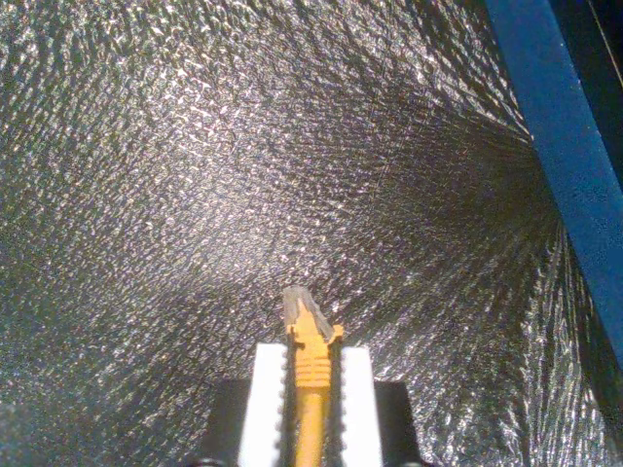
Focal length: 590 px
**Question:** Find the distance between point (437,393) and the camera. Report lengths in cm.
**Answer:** Its depth is about 36.7 cm.

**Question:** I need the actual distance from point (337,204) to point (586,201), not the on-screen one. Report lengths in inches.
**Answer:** Approximately 7.8 in.

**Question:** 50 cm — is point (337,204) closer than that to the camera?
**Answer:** yes

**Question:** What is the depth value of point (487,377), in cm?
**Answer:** That's 37.1 cm.

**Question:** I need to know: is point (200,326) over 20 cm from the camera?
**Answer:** yes

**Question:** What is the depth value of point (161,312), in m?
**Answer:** Point (161,312) sits about 0.363 m away.

